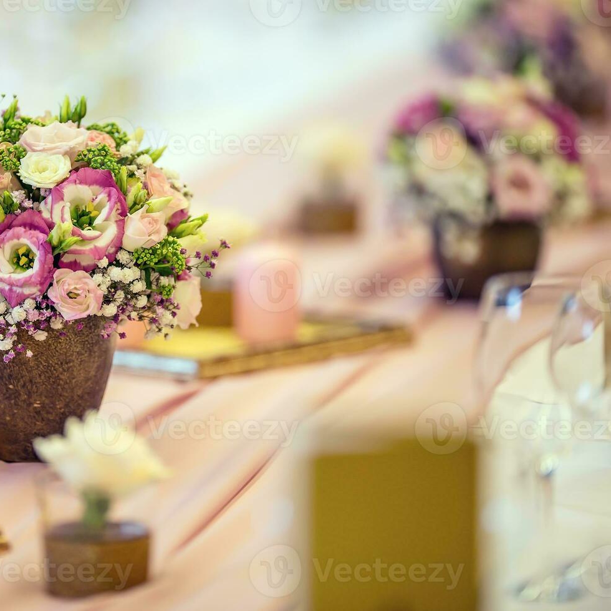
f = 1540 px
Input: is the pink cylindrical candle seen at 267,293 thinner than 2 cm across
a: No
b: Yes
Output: a
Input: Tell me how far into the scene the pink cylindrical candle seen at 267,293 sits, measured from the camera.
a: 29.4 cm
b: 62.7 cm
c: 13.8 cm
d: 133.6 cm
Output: d
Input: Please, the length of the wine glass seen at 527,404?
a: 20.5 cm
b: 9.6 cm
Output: a
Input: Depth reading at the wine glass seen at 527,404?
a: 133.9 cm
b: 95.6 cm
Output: b
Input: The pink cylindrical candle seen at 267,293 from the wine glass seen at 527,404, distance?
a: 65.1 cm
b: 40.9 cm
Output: b
